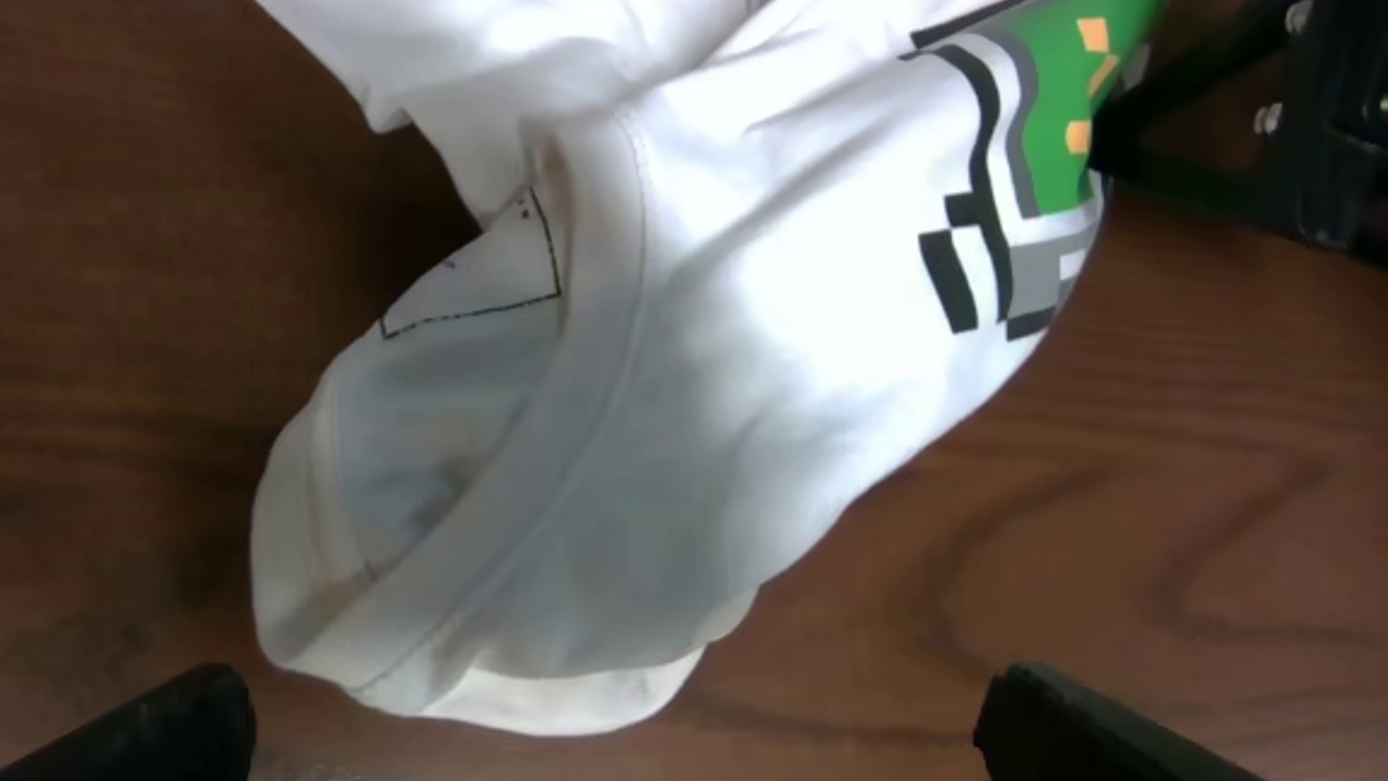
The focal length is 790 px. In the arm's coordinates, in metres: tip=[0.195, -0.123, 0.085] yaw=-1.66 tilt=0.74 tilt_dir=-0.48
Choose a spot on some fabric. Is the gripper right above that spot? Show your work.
Fabric: pixel (769, 278)
Going straight down, the gripper lands at: (517, 666)
Gap right in the picture ≈ 0.050 m
Gap up in the picture ≈ 0.081 m
Picture right, in the arm's axes = (cos(yaw), sin(yaw)) = (cos(-1.66), sin(-1.66)) = (-0.089, -0.996)
Picture up, in the arm's axes = (-sin(yaw), cos(yaw)) = (0.996, -0.089)
Move = gap right * picture right + gap up * picture up = 0.050 * (-0.089, -0.996) + 0.081 * (0.996, -0.089) = (0.076, -0.057) m
Target = tip + move = (0.195, -0.123) + (0.076, -0.057) = (0.271, -0.180) m
Distance to move = sqrt(0.076^2 + (-0.057)^2) = 0.095 m
Lined up (within 0.02 m)? 0.095 >= 0.02, so no
